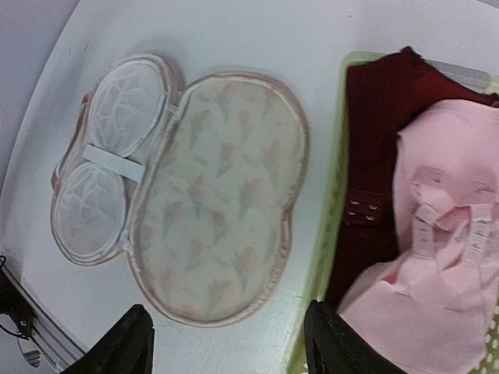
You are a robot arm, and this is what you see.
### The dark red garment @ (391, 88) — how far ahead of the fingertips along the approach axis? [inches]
5.9 inches

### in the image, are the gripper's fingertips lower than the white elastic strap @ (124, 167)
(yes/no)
Yes

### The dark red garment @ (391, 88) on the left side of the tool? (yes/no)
No

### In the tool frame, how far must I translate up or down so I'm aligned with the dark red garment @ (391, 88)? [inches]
Up by 2.5 inches

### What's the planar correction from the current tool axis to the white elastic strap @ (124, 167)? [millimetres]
Left by 140 millimetres, down by 62 millimetres

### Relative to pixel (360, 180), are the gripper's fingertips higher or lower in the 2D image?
Lower

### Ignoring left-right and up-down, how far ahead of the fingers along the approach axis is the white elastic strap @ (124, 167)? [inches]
10.7 inches

